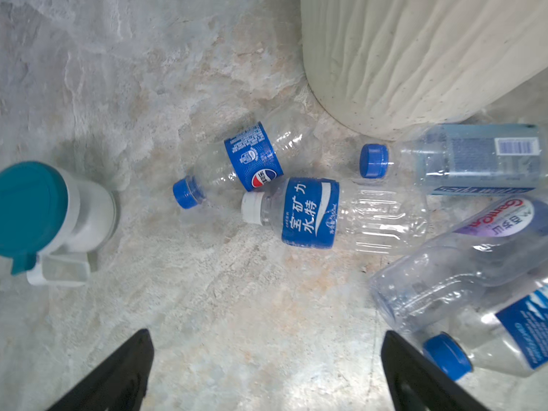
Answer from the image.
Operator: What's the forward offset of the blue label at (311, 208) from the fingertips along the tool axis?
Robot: ~4.8 inches
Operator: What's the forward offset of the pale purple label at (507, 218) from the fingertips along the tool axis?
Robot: ~4.4 inches
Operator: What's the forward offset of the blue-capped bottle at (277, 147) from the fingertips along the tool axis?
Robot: ~6.6 inches
